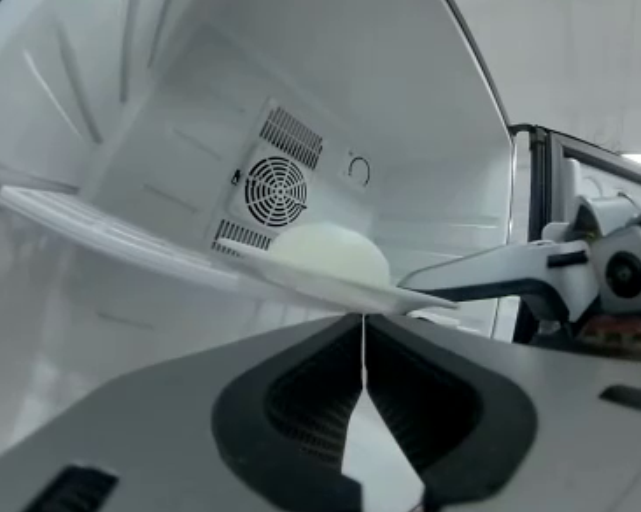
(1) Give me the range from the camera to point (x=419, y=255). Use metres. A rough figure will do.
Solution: Approx. 0.34 m.
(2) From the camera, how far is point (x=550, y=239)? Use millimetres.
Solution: Approx. 136 mm.
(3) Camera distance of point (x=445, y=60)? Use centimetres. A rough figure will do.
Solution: Approx. 18 cm.
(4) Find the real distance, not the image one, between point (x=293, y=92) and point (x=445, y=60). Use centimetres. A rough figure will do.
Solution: Approx. 19 cm.
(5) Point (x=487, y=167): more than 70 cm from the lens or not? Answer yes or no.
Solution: No.
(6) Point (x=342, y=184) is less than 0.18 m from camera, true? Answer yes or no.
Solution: No.
